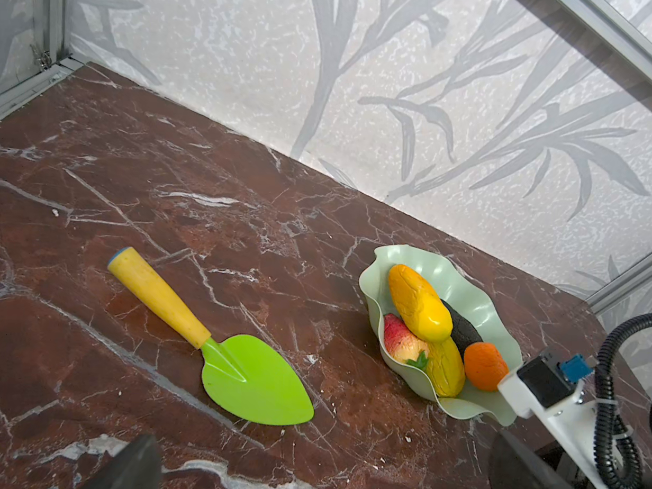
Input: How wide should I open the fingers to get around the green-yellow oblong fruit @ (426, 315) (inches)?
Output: 1.8in
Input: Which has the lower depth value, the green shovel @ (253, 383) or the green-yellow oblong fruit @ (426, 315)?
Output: the green shovel
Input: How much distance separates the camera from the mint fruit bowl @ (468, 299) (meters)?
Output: 0.500m
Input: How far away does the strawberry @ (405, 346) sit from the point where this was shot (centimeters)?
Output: 38.8cm
